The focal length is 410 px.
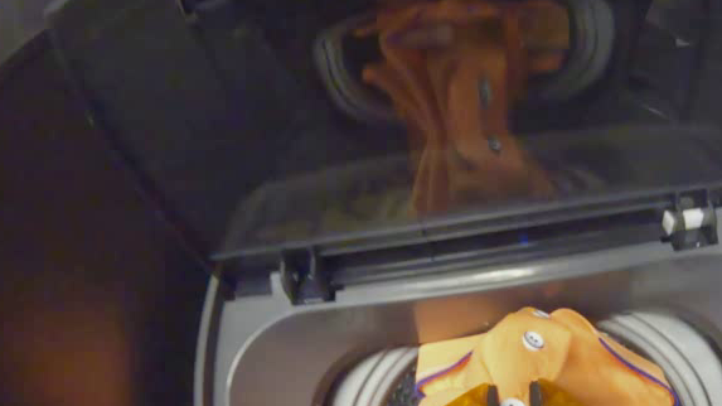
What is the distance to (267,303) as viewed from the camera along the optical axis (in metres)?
0.241

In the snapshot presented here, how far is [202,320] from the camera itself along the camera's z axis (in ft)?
0.803

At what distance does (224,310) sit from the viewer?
0.250 meters

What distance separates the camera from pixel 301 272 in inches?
8.95

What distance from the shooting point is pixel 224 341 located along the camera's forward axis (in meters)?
0.237
